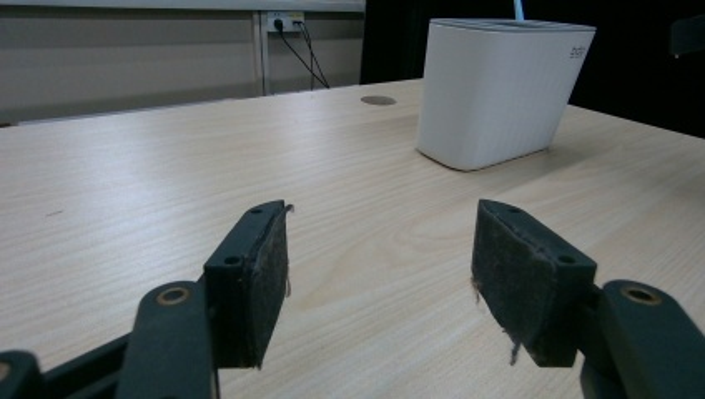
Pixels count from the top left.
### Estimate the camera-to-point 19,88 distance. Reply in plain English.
116.4cm, roughly.

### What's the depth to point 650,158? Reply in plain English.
The camera is 36.4cm from point 650,158.

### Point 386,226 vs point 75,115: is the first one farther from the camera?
No.

